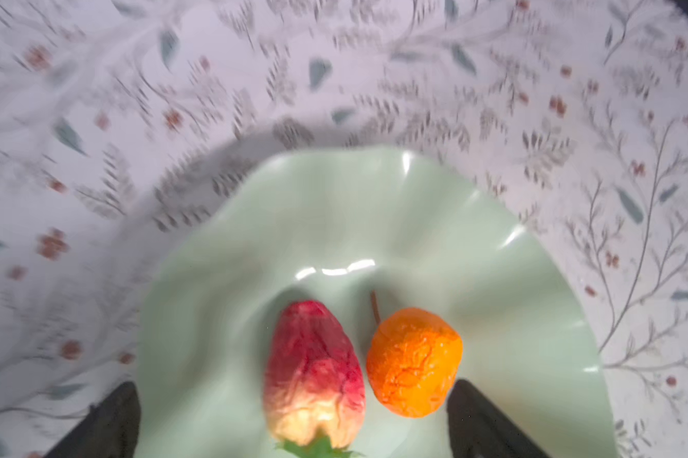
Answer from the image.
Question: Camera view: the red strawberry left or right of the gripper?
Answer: From what I can see, right.

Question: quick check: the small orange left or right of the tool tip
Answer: That's right.

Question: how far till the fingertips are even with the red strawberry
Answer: The red strawberry: 53 millimetres.

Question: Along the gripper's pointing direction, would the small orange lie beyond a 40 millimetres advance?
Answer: yep

